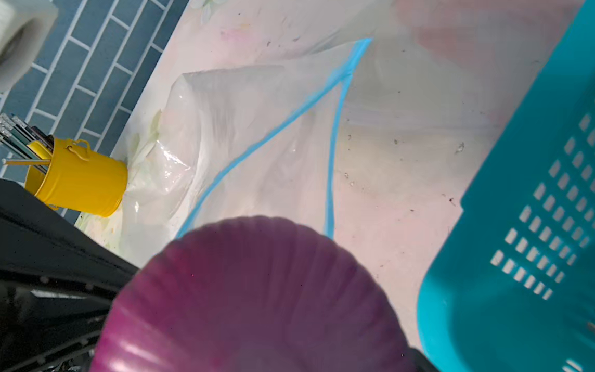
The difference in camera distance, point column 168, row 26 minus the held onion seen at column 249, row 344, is 55.1 cm.
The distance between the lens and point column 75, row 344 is 12.8 cm.
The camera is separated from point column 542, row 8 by 27.1 cm.
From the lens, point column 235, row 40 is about 46.7 cm away.
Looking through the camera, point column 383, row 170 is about 30.3 cm away.
